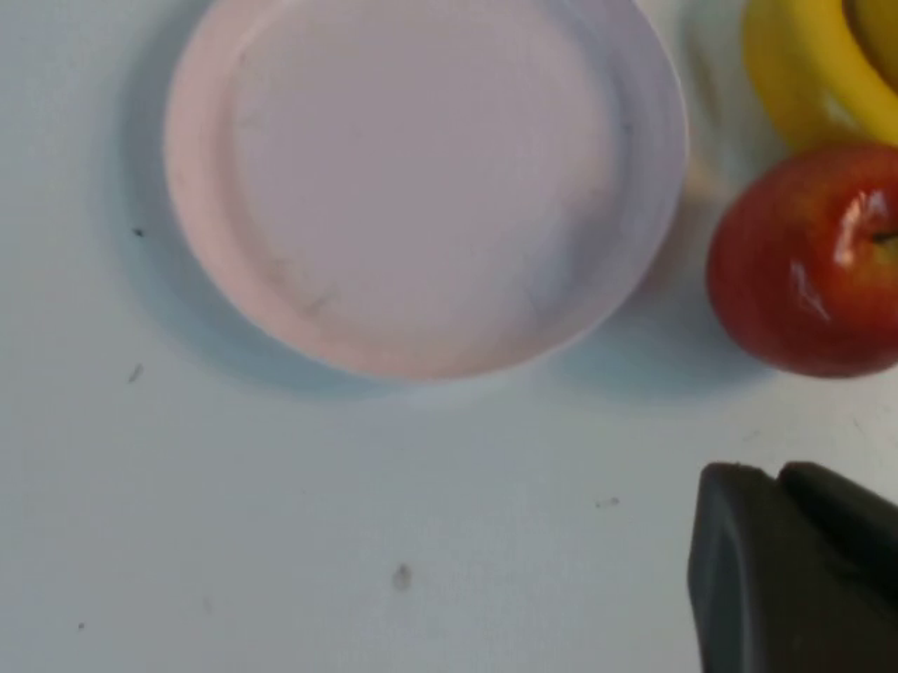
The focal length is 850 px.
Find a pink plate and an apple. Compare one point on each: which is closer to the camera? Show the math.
Pink plate: pixel (423, 184), depth ≈ 32.2 cm
Apple: pixel (806, 268), depth ≈ 25.6 cm
Depths: 25.6 < 32.2
Closer to the camera: apple
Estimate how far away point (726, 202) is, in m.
0.335
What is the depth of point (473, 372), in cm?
30.1
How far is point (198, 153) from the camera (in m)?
0.308
